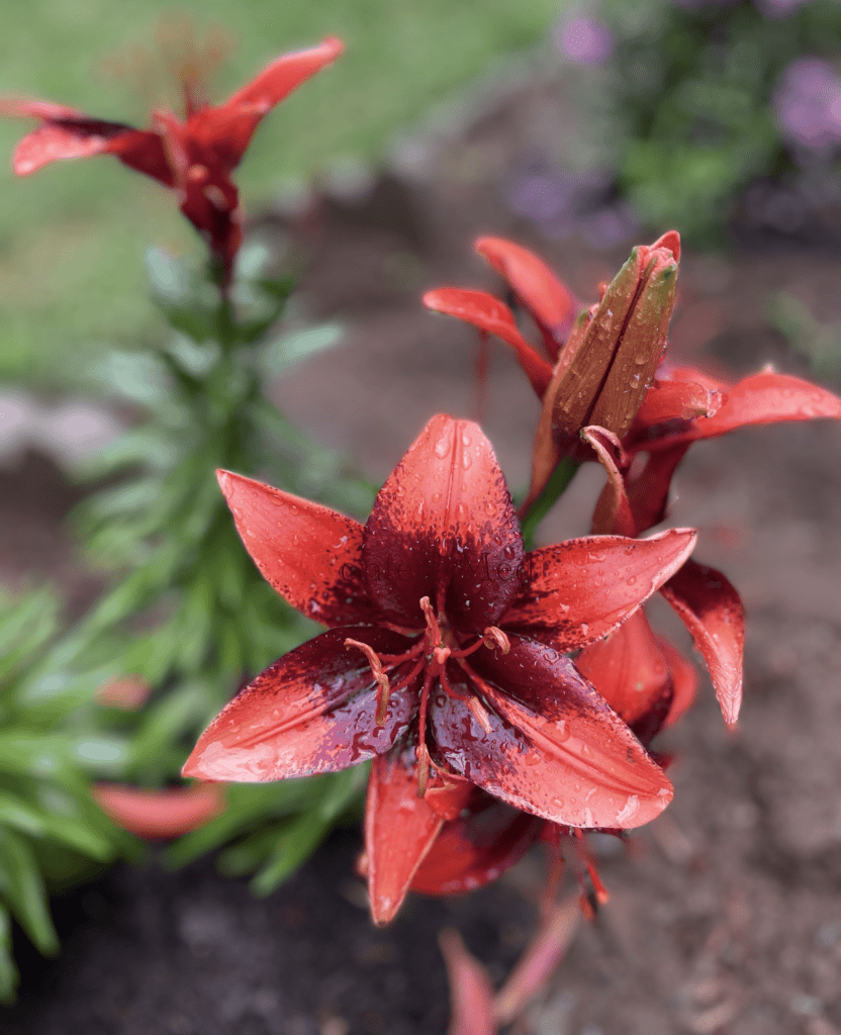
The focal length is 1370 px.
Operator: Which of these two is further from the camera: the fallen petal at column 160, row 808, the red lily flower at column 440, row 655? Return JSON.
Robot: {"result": "fallen petal"}
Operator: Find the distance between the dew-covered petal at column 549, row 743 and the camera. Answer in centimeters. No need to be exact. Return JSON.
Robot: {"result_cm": 37}
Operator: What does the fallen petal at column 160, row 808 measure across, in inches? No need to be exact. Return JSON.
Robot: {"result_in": 1}
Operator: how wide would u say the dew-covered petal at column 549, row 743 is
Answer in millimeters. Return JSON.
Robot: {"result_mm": 39}
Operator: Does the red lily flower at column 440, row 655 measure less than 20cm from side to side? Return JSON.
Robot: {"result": true}
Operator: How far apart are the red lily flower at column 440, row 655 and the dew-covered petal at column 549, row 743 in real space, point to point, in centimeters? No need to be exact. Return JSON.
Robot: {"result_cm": 4}
